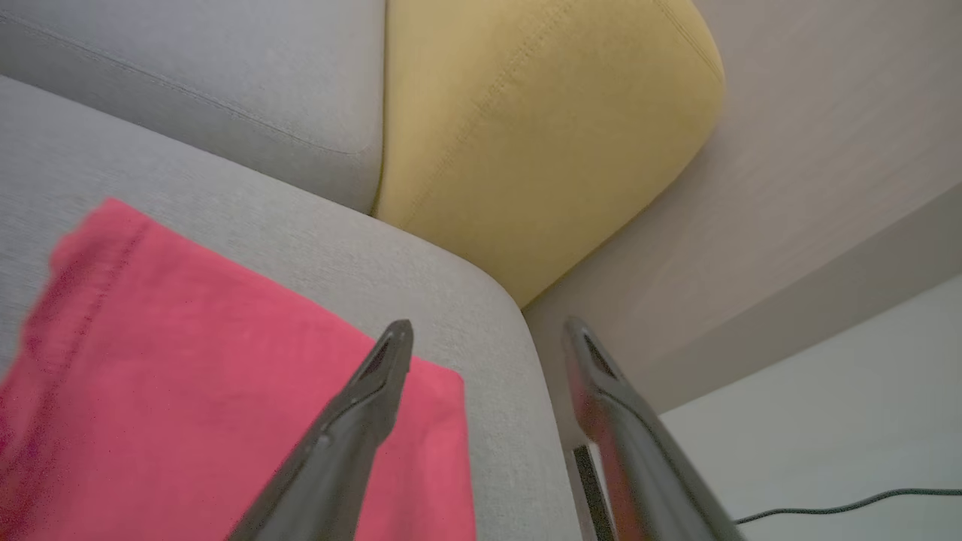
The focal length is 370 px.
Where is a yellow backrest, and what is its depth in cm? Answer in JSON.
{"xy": [542, 128], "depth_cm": 38.8}
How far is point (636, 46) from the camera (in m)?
0.346
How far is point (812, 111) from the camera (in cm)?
39.5
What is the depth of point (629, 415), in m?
0.073
